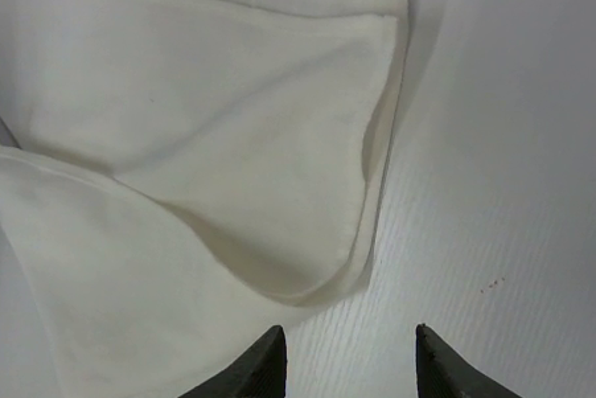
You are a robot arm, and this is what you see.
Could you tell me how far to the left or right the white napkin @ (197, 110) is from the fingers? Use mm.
The lateral shift required before the jaws line up with the white napkin @ (197, 110) is 91 millimeters to the left.
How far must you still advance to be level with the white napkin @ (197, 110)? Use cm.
The white napkin @ (197, 110) lies ahead of the gripper tips, along the gripper axis, by 18.8 centimeters.
